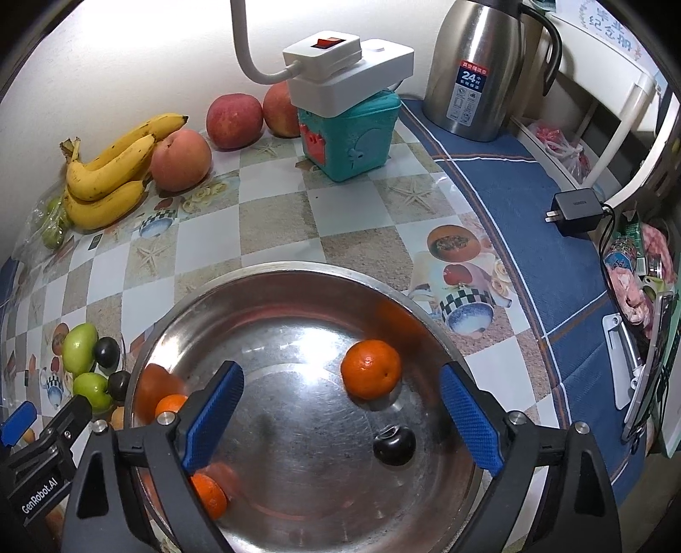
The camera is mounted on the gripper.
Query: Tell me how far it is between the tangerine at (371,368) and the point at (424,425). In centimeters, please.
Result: 6.0 centimeters
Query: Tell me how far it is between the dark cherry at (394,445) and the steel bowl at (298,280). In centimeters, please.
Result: 12.0 centimeters
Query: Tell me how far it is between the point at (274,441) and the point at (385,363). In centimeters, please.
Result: 9.2 centimeters
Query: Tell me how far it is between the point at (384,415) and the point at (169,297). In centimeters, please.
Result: 19.5 centimeters
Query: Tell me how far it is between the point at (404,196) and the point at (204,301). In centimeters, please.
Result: 19.9 centimeters
